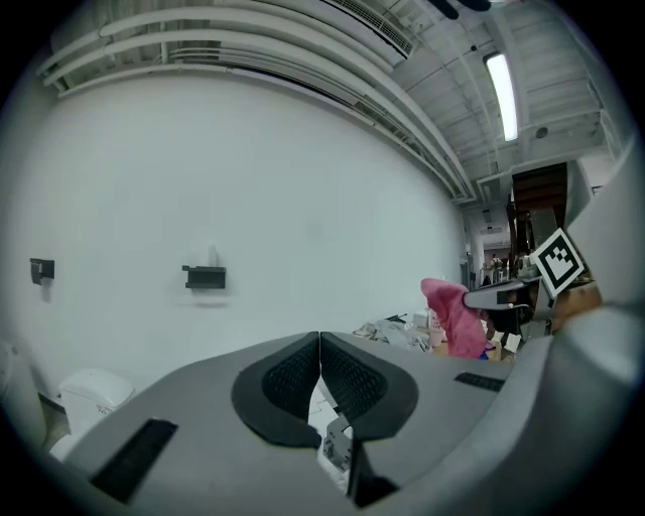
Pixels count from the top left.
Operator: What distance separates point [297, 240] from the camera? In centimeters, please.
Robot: 78.3
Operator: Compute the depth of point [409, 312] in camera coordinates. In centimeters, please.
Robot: 125.6
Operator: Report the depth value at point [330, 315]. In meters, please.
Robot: 0.846
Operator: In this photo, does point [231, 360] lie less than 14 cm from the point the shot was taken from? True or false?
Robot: True.
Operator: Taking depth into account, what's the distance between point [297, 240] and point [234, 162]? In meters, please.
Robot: 0.526
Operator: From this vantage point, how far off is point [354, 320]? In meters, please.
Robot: 0.929
